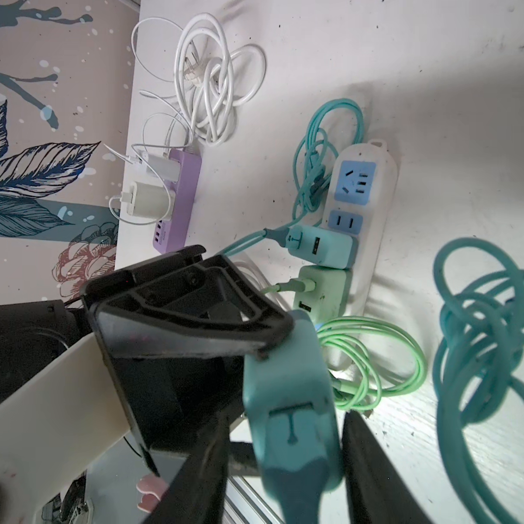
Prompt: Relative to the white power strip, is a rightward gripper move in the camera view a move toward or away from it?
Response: toward

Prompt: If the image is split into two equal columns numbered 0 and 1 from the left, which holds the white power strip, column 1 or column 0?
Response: column 1

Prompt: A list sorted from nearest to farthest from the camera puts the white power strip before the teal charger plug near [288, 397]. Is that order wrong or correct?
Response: wrong

